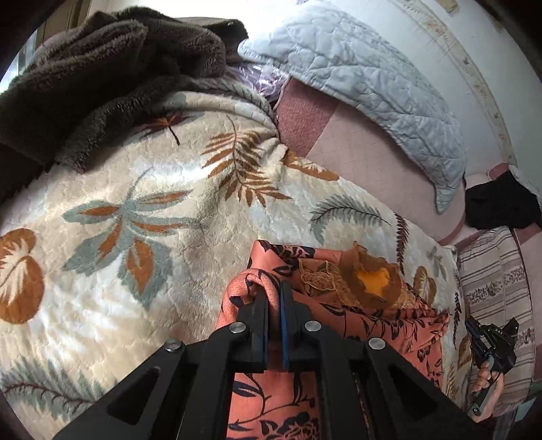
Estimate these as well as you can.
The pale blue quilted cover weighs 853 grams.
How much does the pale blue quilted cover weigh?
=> The pale blue quilted cover weighs 853 grams.
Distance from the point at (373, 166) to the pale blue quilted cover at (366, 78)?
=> around 8.7 inches
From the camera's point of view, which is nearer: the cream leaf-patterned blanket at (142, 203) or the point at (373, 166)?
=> the cream leaf-patterned blanket
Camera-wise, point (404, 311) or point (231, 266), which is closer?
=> point (231, 266)
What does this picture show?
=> A black gripper reaches over a coral-orange patterned garment lying on a cream leaf-print blanket, with a pale blue quilted cover and a dark fuzzy cloth nearby.
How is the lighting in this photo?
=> Soft and somewhat dim
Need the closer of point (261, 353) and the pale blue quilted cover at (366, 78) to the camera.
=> point (261, 353)
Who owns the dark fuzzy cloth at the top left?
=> I can't tell from the photo who owns it.
